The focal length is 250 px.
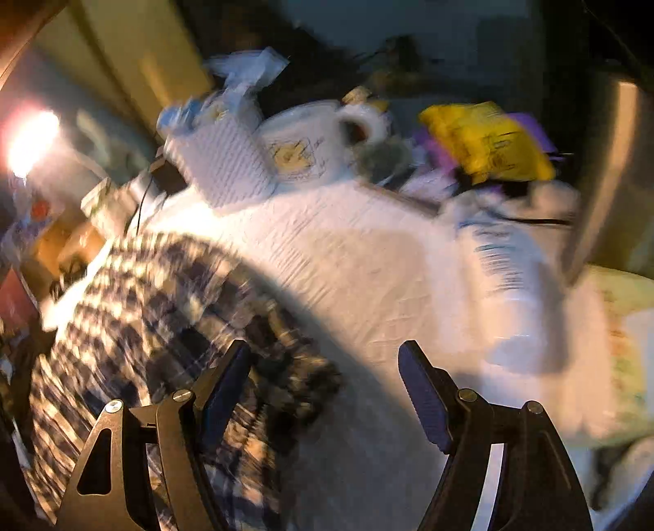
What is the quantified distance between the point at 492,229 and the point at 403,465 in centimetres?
16.8

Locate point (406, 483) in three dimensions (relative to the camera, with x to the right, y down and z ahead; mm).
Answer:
(42, 104, 90)

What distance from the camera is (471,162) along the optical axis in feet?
0.57

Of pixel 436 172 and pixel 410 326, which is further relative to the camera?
pixel 436 172

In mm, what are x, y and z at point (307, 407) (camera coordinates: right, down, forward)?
(-8, 66, 116)

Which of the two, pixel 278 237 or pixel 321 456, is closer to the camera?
pixel 321 456

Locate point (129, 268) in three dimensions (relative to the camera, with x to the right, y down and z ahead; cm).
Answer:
(-27.4, -1.4, 27.6)

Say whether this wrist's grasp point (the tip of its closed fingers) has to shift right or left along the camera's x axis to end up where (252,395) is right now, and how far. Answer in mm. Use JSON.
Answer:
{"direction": "left", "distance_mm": 38}

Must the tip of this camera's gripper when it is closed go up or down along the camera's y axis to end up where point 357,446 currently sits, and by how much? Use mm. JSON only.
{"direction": "down", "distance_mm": 52}

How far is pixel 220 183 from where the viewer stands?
267mm

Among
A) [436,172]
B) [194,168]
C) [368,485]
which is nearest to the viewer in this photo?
[368,485]

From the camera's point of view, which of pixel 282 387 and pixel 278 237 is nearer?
pixel 282 387

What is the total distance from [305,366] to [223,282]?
0.09 m

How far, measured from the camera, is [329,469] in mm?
105

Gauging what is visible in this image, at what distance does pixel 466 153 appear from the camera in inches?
6.99

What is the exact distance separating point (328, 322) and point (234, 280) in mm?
69

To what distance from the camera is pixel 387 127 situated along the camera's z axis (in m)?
0.24

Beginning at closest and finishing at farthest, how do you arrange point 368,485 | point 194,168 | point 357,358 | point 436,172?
point 368,485
point 357,358
point 436,172
point 194,168

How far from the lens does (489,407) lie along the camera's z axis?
0.06 m

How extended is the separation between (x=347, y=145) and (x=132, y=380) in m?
0.32

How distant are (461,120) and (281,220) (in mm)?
209

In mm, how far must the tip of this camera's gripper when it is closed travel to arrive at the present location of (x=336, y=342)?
25

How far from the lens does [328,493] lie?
0.315 feet

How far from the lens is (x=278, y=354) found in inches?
5.12

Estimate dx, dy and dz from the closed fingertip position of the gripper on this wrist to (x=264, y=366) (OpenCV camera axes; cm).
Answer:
(-3.3, 1.1, -0.2)

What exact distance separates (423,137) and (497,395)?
270 millimetres

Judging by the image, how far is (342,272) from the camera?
7.30 inches
